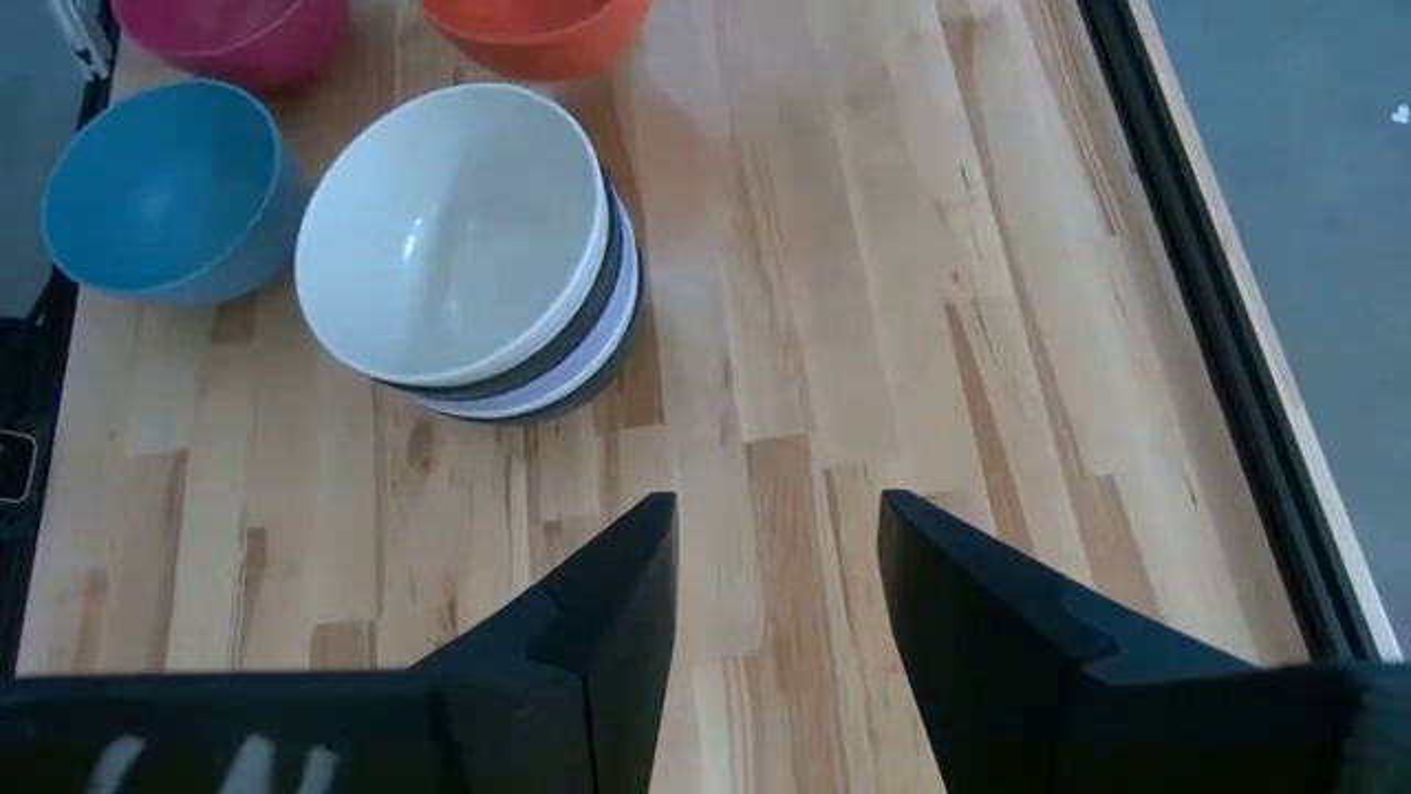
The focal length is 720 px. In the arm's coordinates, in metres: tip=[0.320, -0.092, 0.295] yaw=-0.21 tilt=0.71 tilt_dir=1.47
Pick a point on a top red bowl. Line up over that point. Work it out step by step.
Top red bowl: pixel (541, 40)
Spot straight below the gripper: (787, 618)
Offset right in the image ≈ -0.125 m
Offset up in the image ≈ 0.291 m
Image right, in the arm's axes = (cos(yaw), sin(yaw)) = (cos(-0.21), sin(-0.21)) = (0.978, -0.208)
Image up, in the arm's axes = (-sin(yaw), cos(yaw)) = (0.208, 0.978)
Move = offset right × image right + offset up × image up = -0.125 × (0.978, -0.208) + 0.291 × (0.208, 0.978) = (-0.062, 0.311) m
New position = tip + move = (0.320, -0.092) + (-0.062, 0.311) = (0.258, 0.219) m
Distance to move = √((-0.062)² + 0.311²) = 0.317 m
Lined up before the move (within 0.02 m)? 0.317 ≥ 0.02, so no
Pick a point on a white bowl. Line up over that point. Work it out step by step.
White bowl: pixel (453, 232)
Spot straight below the gripper: (787, 618)
Offset right in the image ≈ -0.181 m
Offset up in the image ≈ 0.200 m
Image right, in the arm's axes = (cos(yaw), sin(yaw)) = (cos(-0.21), sin(-0.21)) = (0.978, -0.208)
Image up, in the arm's axes = (-sin(yaw), cos(yaw)) = (0.208, 0.978)
Move = offset right × image right + offset up × image up = -0.181 × (0.978, -0.208) + 0.200 × (0.208, 0.978) = (-0.135, 0.233) m
New position = tip + move = (0.320, -0.092) + (-0.135, 0.233) = (0.185, 0.141) m
Distance to move = √((-0.135)² + 0.233²) = 0.269 m
Lined up before the move (within 0.02 m)? 0.269 ≥ 0.02, so no
